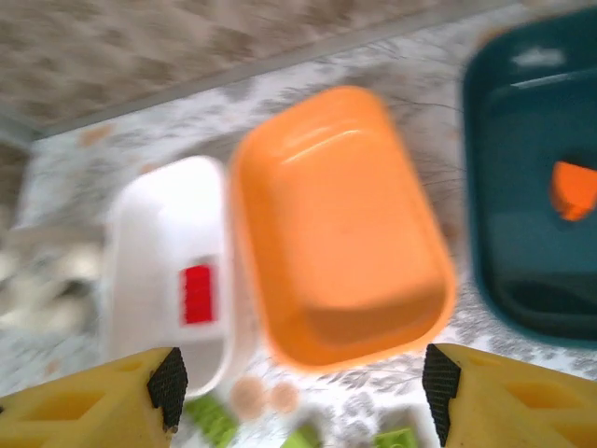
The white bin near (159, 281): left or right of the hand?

Left.

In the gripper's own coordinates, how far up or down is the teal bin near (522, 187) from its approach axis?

Down: 3.1 centimeters.

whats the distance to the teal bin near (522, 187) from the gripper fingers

About 29.7 centimeters.

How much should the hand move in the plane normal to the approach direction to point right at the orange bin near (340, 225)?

Right: 4.1 centimeters, down: 8.7 centimeters.

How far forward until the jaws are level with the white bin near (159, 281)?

About 31.0 centimeters.

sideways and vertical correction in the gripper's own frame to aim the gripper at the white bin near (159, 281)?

Left: 17.4 centimeters, down: 18.3 centimeters.

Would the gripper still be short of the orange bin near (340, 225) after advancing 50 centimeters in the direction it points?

No.

